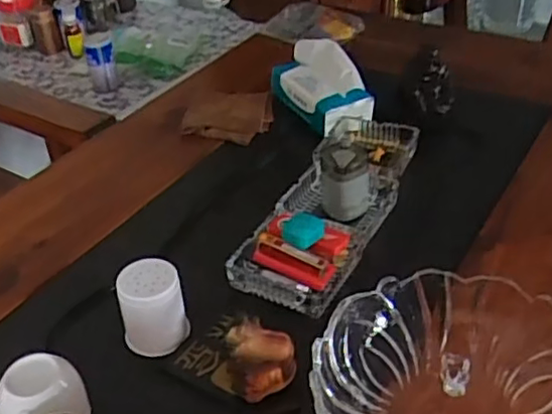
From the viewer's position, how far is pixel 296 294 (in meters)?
0.685

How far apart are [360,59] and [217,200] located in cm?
38.6

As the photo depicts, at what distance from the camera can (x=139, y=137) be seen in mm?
948

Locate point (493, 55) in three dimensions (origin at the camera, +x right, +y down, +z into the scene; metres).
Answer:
(0.399, -0.279, 1.216)

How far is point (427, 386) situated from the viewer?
581 mm

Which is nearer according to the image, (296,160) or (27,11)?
(296,160)

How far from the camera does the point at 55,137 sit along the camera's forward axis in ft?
3.935

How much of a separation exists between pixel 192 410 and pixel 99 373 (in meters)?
0.103

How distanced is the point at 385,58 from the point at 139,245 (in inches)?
21.51

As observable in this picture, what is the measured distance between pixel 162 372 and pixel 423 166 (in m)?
0.481

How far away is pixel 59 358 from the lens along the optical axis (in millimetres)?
576

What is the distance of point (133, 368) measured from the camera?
0.641 metres

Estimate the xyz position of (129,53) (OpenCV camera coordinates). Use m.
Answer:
(-0.352, -0.367, 1.534)

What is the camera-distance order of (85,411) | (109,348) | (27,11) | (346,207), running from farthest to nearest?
(27,11)
(346,207)
(109,348)
(85,411)

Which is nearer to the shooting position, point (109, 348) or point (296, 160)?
point (109, 348)

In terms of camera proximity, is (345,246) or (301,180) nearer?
(345,246)

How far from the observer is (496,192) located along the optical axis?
94.9 cm

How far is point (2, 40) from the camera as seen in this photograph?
1696 millimetres

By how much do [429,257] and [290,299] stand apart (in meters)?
0.302

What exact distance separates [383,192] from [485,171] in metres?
0.208

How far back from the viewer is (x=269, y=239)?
0.714 meters

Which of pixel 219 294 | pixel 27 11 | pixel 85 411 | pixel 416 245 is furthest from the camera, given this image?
pixel 27 11

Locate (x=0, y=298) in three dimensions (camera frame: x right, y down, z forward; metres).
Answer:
(-0.316, 0.105, 0.721)
